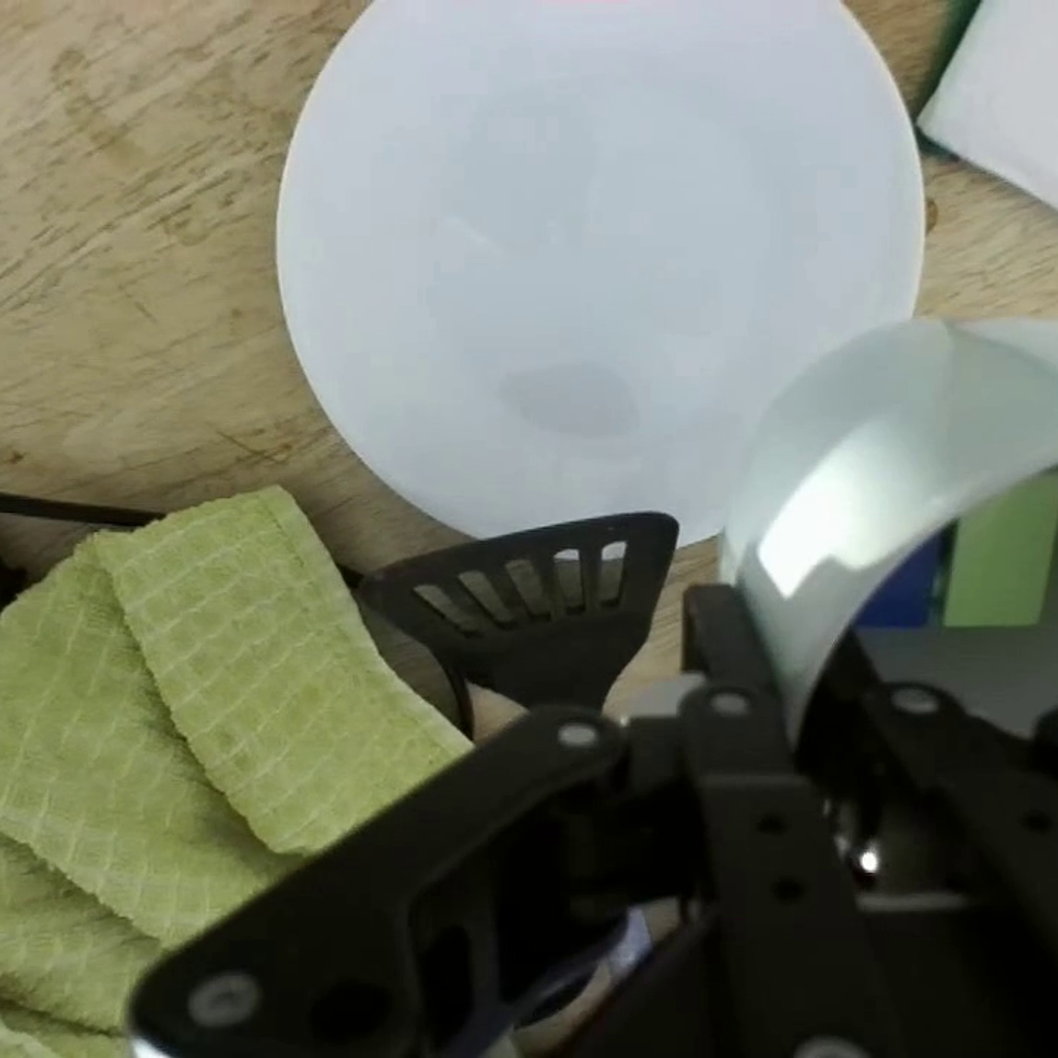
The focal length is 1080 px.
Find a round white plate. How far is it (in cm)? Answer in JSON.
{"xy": [589, 191], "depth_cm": 28.3}
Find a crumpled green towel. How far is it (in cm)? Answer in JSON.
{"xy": [44, 781], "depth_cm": 29.3}
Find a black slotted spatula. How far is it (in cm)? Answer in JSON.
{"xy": [541, 632], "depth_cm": 33.4}
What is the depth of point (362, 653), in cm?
33.0
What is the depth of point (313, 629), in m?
0.324
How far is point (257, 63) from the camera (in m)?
0.270
